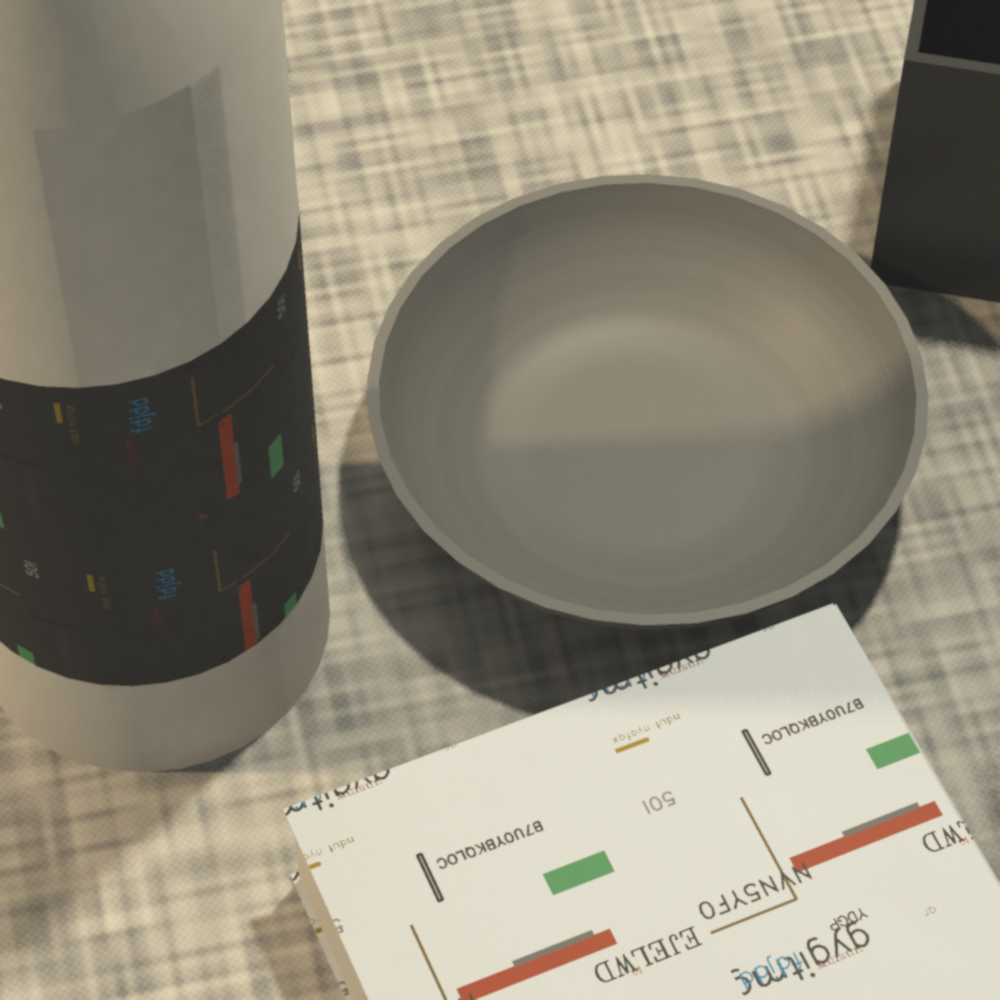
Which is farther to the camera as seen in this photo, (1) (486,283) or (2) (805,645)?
(1) (486,283)

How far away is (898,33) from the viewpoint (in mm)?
889

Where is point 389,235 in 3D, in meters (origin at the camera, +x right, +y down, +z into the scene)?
(-0.030, -0.072, 0.846)

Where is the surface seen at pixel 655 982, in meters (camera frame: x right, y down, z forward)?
(0.034, 0.106, 0.684)

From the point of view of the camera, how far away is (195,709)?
73.2cm

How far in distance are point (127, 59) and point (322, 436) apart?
0.258m

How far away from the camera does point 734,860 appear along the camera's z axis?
0.701m

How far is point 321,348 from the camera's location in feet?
2.703

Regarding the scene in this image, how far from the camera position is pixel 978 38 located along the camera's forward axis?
856 millimetres

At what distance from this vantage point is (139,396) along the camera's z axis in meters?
0.629

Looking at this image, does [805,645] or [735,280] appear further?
[735,280]

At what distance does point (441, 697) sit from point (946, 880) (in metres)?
0.137

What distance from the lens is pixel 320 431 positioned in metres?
0.809

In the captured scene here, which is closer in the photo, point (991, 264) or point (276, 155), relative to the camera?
point (276, 155)

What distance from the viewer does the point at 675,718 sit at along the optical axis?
2.368 ft

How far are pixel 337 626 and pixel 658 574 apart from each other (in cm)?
8.1

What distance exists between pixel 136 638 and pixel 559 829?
105 mm

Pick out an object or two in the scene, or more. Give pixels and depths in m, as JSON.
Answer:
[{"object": "bowl", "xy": [647, 401], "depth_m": 0.809}]
